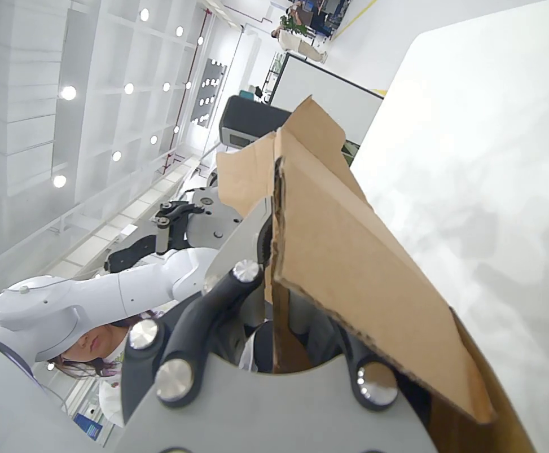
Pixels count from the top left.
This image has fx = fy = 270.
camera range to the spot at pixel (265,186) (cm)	14.4
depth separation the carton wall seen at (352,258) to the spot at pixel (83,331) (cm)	45.6
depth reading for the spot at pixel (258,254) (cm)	9.6
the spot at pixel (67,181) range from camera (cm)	470.6
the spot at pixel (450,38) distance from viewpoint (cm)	33.0
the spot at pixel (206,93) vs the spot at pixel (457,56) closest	spot at pixel (457,56)
